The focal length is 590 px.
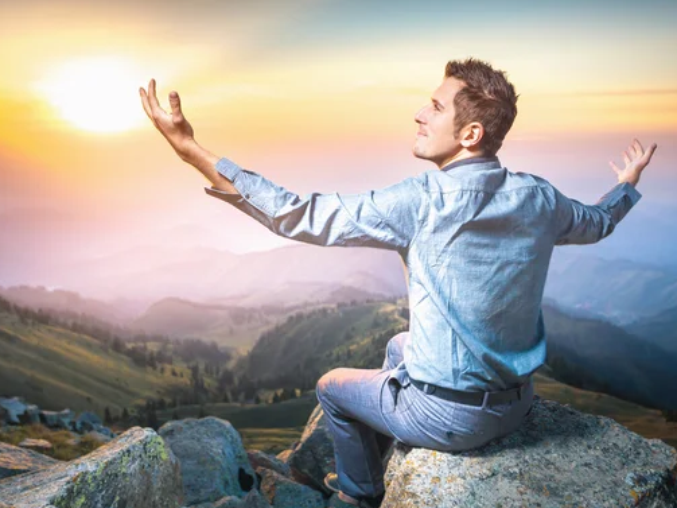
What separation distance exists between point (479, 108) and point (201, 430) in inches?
237

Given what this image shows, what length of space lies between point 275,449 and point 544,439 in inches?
350

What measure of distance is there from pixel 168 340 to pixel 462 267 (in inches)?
879

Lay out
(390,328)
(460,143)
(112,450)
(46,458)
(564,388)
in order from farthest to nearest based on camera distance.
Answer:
(390,328) > (564,388) > (46,458) > (112,450) > (460,143)

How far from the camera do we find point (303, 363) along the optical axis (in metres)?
26.9

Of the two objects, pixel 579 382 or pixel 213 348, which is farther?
pixel 213 348

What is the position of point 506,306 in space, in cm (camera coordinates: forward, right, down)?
(370, 106, 33)

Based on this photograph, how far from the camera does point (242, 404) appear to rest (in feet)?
65.2

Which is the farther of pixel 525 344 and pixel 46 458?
pixel 46 458

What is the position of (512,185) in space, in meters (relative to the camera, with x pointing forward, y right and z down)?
(3.64, 1.08, -0.43)

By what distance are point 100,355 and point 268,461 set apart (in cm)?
1238

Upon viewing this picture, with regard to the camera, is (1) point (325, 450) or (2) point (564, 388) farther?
(2) point (564, 388)

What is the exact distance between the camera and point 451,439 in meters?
3.93

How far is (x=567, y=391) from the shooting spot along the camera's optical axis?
1517cm

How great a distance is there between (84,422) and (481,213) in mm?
11726

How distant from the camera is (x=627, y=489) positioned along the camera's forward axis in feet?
12.9

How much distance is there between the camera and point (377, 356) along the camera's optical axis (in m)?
19.5

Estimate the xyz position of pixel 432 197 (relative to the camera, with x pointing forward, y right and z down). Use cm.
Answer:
(344, 55, -33)

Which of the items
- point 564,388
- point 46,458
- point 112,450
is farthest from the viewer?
point 564,388

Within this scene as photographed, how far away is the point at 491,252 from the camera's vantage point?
3584mm

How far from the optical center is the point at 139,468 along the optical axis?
4615mm

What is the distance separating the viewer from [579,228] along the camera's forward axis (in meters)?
4.17

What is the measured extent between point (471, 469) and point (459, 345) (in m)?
0.98
